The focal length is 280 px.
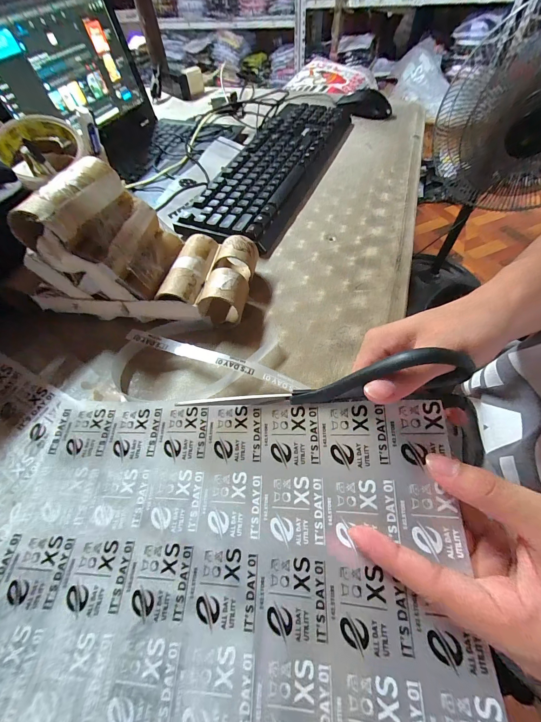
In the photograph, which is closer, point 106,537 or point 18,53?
point 106,537

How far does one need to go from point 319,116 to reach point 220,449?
649mm

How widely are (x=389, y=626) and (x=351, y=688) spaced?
0.034m

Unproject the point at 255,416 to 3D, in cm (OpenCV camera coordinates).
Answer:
(-1.1, 3.9, 19.8)

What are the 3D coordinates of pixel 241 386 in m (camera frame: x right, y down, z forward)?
(-0.025, 0.022, 0.249)

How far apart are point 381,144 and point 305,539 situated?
0.653 metres

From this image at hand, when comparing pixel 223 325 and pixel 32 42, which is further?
pixel 32 42

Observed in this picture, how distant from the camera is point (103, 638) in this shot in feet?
0.524

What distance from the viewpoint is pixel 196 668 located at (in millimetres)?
150

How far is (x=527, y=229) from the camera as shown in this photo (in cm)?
168.8

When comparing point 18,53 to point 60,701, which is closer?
point 60,701

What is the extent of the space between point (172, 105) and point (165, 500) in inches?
35.56

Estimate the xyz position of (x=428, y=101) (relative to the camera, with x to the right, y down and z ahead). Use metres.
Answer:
(1.137, -1.864, 2.016)

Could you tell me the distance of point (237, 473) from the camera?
19.0 centimetres

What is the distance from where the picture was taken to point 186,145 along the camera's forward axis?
53.5 centimetres

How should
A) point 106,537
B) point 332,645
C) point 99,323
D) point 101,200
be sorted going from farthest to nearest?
point 99,323 → point 101,200 → point 106,537 → point 332,645

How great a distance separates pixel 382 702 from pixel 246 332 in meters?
0.256

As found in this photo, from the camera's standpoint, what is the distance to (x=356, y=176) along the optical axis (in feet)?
1.531

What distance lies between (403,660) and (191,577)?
0.389ft

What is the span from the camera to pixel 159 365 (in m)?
0.267

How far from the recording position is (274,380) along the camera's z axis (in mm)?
239

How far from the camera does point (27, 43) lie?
402 millimetres

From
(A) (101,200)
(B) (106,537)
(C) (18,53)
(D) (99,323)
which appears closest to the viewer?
(B) (106,537)
